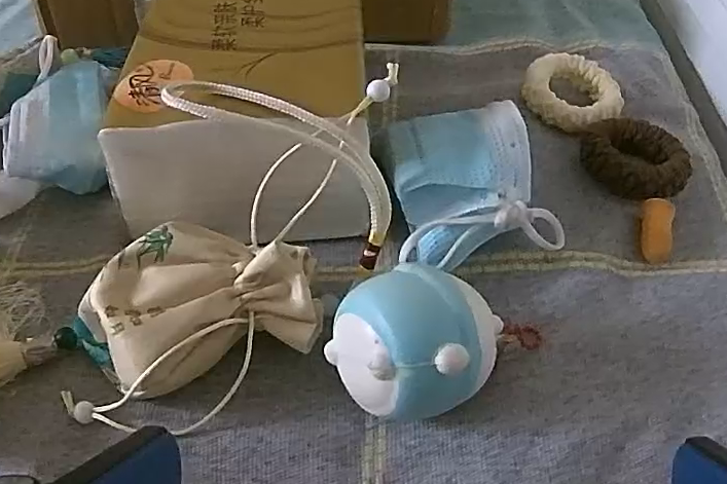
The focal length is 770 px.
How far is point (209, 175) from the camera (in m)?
0.262
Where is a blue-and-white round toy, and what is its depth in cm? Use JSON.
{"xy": [412, 343], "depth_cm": 21.1}
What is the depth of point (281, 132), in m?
0.251
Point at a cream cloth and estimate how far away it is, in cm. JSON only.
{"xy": [184, 277], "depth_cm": 23.6}
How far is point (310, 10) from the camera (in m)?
0.297
